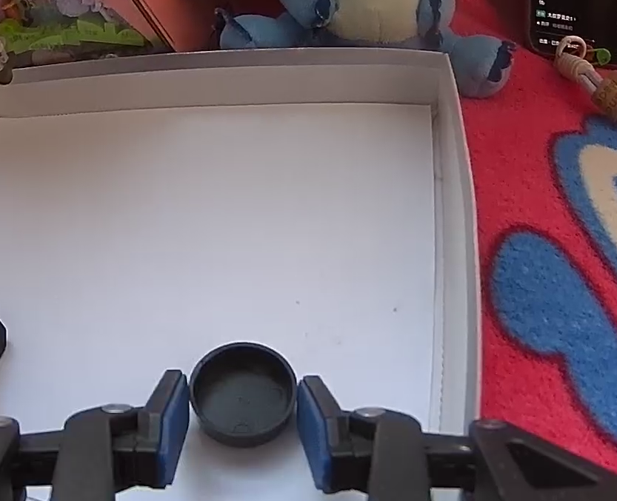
Which one is less deep in the scene, pixel column 129, row 269 or pixel column 599, row 383? Reply in plain English. Pixel column 599, row 383 is in front.
Which one is less deep in the scene, pixel column 521, row 129 or pixel column 178, row 293? Reply in plain English. Pixel column 178, row 293 is in front.
Which one is less deep in the scene, pixel column 25, row 83 or pixel column 261, row 200? Reply in plain English. Pixel column 261, row 200 is in front.
